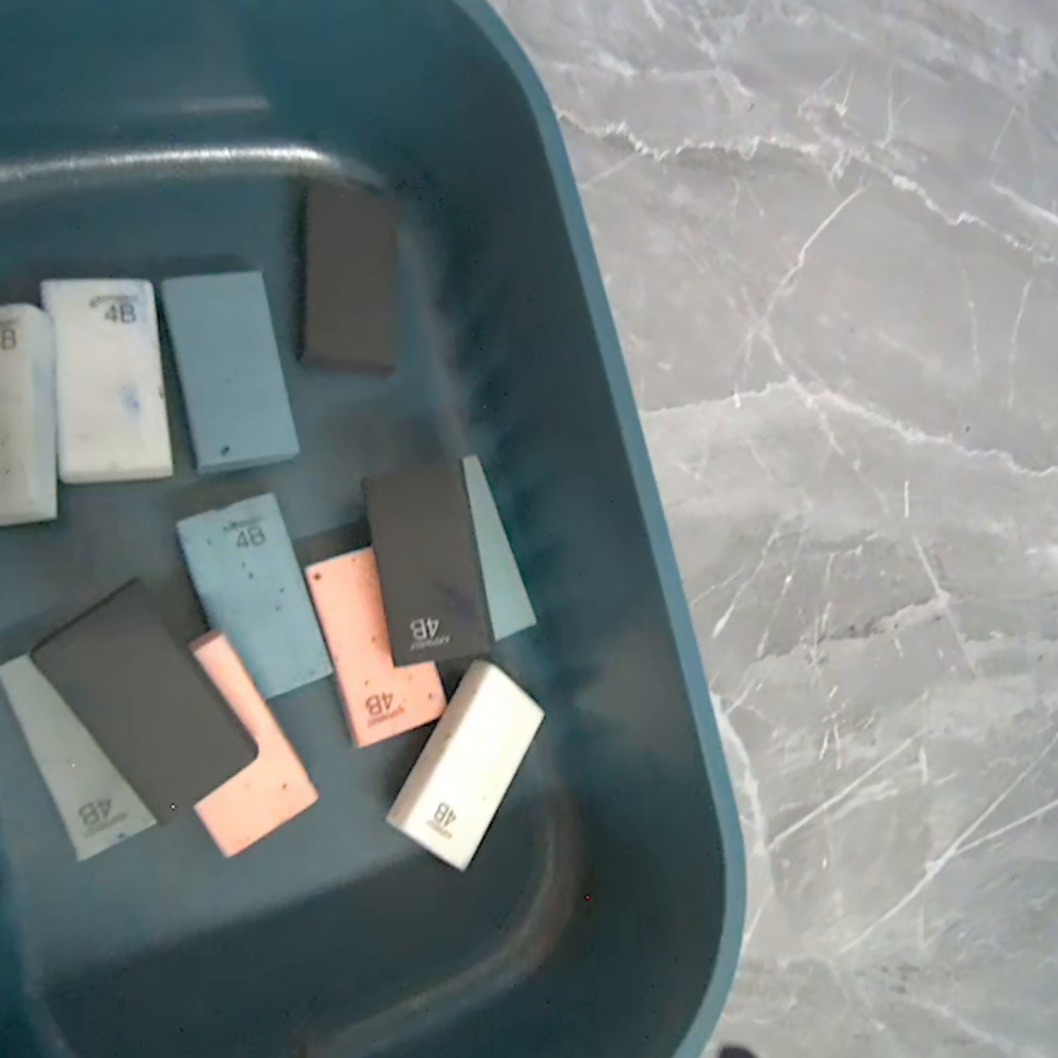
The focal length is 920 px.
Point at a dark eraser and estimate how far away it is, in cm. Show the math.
Location: (111, 660)
Edge pixels: (82, 613), (209, 793)
Span in the image = sqrt((209 - 82)**2 + (793 - 613)**2) = 220 px
True span ~ 4.4 cm
Distance from the camera = focal length * true span / span in the image = 920 * 4.4 / 220 = 18.4 cm
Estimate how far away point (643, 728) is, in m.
0.220
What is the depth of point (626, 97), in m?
0.296
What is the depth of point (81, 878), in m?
0.211
